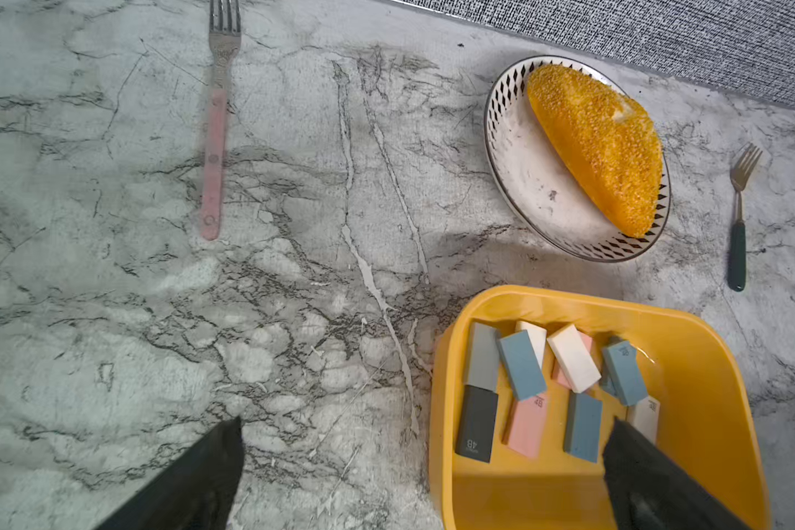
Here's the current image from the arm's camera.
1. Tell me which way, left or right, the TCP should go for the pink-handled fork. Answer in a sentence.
To center on the pink-handled fork, the arm must translate left.
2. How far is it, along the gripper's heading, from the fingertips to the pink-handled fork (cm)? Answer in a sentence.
The axial distance from the jaws to the pink-handled fork is 21.9 centimeters.
